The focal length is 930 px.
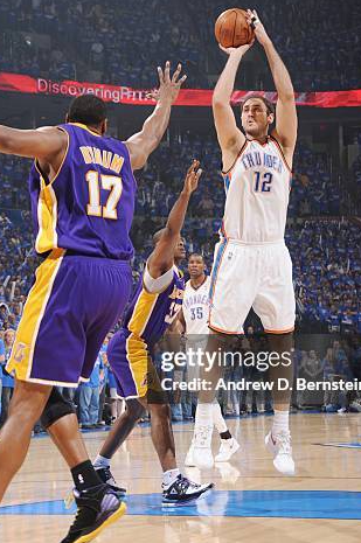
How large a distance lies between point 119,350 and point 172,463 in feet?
3.02

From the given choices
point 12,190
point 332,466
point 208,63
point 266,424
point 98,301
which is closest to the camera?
point 98,301

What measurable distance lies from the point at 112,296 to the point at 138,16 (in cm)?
2822

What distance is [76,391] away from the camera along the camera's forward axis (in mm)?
13962

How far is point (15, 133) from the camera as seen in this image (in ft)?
12.9

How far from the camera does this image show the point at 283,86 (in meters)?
6.43

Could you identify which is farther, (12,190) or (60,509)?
(12,190)

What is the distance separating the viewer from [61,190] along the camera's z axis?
164 inches

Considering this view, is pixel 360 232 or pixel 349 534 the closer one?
pixel 349 534

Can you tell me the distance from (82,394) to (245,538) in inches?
359

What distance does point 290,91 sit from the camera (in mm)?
6429

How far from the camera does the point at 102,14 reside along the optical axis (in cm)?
3048

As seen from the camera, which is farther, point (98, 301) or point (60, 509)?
point (60, 509)

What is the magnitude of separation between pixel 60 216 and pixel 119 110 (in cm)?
2561

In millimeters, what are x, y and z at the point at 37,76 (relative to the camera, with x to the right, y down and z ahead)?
(-4034, -5522, 26295)

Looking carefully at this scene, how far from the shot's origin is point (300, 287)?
22.9m

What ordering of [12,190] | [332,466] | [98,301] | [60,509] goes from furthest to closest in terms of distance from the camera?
1. [12,190]
2. [332,466]
3. [60,509]
4. [98,301]

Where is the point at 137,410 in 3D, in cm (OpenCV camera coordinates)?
(-31, 100, 669)

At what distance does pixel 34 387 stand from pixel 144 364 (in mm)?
2599

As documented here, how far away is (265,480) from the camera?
7.57 meters

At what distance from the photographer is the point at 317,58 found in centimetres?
3036

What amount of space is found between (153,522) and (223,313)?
164 cm

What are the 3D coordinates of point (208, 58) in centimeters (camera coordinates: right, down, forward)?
(93, -705, 3064)
